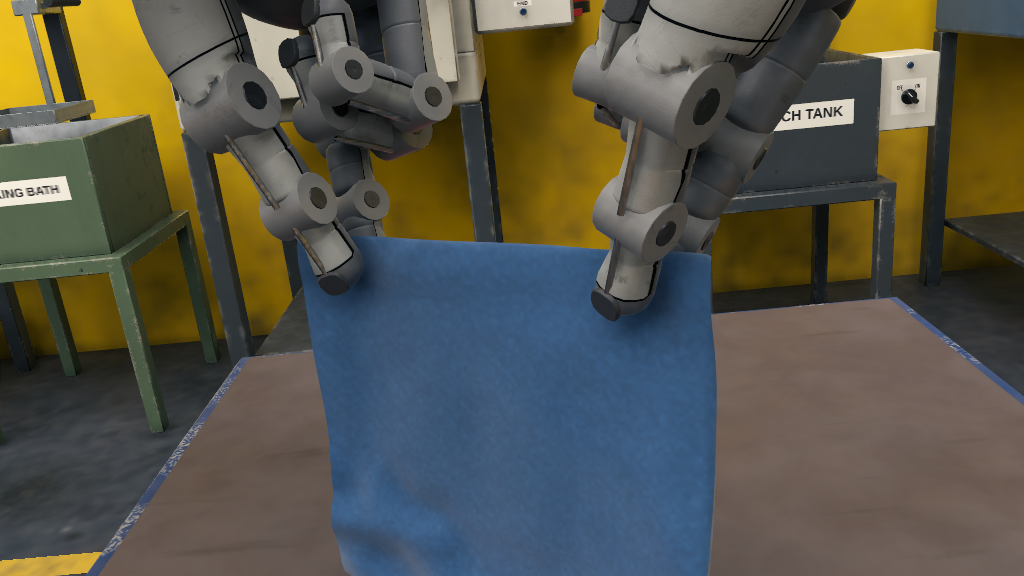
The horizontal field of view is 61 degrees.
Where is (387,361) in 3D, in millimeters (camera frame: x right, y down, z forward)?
(-44, 26, 306)

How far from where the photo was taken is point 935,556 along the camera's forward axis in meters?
0.355

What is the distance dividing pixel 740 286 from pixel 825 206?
43.4cm

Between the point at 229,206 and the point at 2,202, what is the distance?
0.756 meters

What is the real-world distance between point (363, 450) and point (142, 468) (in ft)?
6.797

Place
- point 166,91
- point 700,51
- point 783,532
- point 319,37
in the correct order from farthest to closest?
point 166,91, point 783,532, point 319,37, point 700,51

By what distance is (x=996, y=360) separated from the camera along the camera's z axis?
2.267 metres

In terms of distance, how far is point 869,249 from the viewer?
9.507ft

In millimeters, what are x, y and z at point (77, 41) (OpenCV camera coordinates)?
(-1338, -759, 2657)

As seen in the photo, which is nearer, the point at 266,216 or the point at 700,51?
the point at 700,51

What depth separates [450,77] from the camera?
1887 mm

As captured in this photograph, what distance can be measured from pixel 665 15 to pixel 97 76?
2.892 metres

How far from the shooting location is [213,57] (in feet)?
0.854

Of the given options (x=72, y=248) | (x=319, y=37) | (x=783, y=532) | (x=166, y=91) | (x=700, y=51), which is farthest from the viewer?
(x=166, y=91)

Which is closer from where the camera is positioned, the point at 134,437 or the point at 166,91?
the point at 134,437

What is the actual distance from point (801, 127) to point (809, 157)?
7.9 cm

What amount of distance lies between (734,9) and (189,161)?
2.014 m

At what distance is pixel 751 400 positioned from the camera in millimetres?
498

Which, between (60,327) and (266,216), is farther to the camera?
(60,327)

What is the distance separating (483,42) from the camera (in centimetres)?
266.8

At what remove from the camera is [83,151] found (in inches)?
83.60

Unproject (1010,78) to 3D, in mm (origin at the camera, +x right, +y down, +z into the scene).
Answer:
(1571, -660, 2718)

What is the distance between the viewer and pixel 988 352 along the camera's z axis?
2316mm
